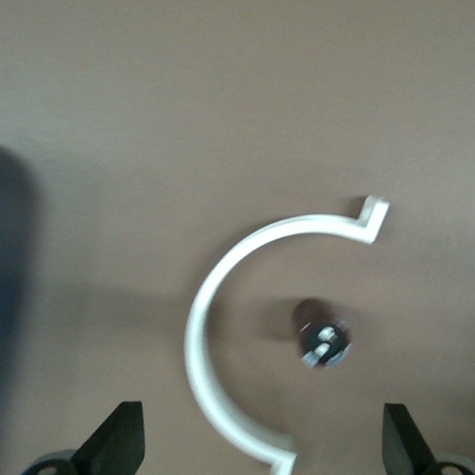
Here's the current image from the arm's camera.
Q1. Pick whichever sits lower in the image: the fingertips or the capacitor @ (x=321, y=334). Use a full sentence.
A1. In the image, the fingertips appear lower than the capacitor @ (x=321, y=334).

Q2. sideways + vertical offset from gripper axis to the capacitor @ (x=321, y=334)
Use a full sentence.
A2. The in-plane displacement from the gripper axis to the capacitor @ (x=321, y=334) amounts to 2.8 centimetres to the right and 2.0 centimetres up.

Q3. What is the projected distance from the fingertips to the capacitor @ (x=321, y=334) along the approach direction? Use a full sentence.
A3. The remaining forward travel before the fingers are even with the capacitor @ (x=321, y=334) is 6.9 centimetres.

